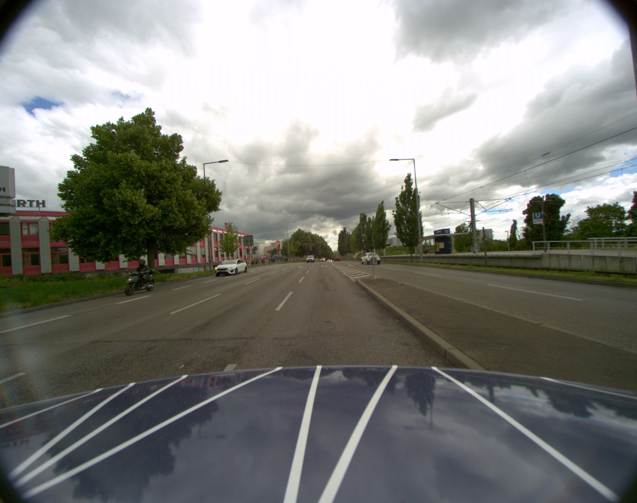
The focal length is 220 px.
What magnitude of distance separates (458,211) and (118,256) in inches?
1219

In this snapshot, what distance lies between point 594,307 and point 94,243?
21284 millimetres

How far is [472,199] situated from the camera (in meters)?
25.8

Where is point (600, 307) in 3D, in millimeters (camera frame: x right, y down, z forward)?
(7345, 1401, 5841)

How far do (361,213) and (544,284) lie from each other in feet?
134

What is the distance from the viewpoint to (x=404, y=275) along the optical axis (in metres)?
14.5

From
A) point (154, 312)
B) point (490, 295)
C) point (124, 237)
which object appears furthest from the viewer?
point (124, 237)

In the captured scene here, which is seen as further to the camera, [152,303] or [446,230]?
[446,230]

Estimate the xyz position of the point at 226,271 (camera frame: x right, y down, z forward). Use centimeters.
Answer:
(-782, 147, 1870)

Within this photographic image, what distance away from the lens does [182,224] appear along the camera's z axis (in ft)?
47.8

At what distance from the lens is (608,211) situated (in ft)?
178

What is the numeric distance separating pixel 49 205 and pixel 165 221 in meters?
26.0

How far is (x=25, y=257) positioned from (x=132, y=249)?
22126 millimetres

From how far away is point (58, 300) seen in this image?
9.05 metres

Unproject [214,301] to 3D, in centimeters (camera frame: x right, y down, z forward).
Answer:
(-398, 178, 841)

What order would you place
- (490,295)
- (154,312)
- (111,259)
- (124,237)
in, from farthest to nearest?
(111,259) > (124,237) > (490,295) > (154,312)

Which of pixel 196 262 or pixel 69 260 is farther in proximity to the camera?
pixel 196 262

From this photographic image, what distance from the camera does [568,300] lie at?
662cm

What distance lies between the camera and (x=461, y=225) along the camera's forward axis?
4584 cm

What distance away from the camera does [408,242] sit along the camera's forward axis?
25577mm

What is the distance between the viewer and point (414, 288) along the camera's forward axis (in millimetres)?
9584

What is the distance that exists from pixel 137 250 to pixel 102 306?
902 cm
